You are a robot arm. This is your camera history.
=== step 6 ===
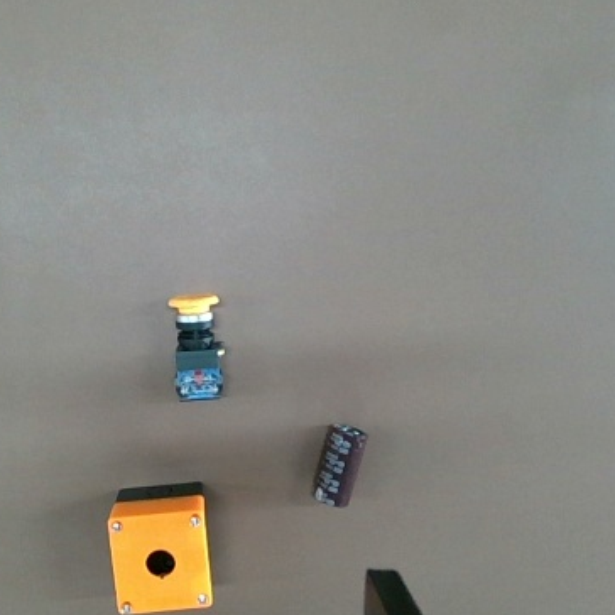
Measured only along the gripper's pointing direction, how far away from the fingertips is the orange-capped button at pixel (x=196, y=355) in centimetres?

Around 34.1 centimeters forward.

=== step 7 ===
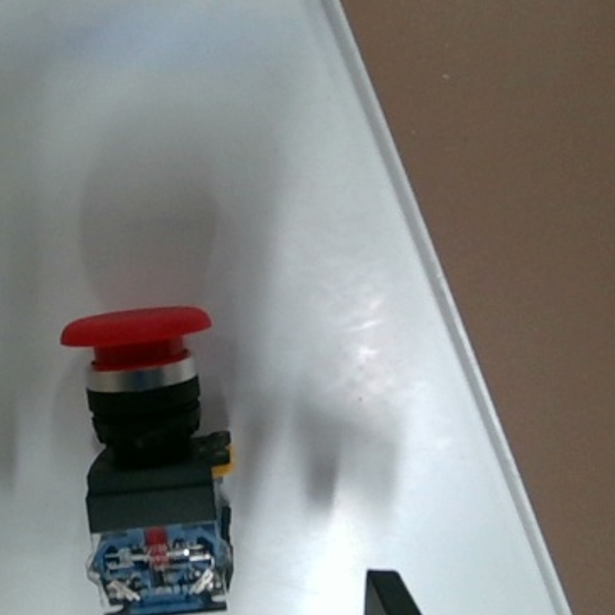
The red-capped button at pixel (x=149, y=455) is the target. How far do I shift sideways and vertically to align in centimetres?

Translate 0.9 centimeters left and 2.9 centimeters up.

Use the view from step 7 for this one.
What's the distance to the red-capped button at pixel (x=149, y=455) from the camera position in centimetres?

Estimated at 17.6 centimeters.

